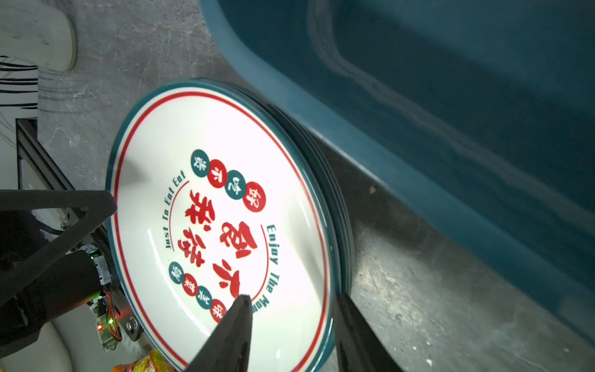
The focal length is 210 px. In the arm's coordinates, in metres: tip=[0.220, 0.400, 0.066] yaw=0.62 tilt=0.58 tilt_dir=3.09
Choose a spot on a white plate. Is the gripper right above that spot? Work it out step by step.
White plate: at (218, 228)
Going straight down, the gripper lands at: (304, 281)
Error right in the picture ≈ -0.071 m
Error up in the picture ≈ 0.014 m
Picture right, in the arm's axes = (cos(yaw), sin(yaw)) = (cos(0.62), sin(0.62)) = (0.814, 0.581)
Picture up, in the arm's axes = (-sin(yaw), cos(yaw)) = (-0.581, 0.814)
Move = error right · picture right + error up · picture up = -0.071 · (0.814, 0.581) + 0.014 · (-0.581, 0.814) = (-0.066, -0.030) m
New position = tip + move = (0.220, 0.400) + (-0.066, -0.030) = (0.154, 0.370) m
Length of the move = √((-0.066)² + (-0.030)²) = 0.072 m
Lined up (within 0.02 m)? 0.072 ≥ 0.02, so no
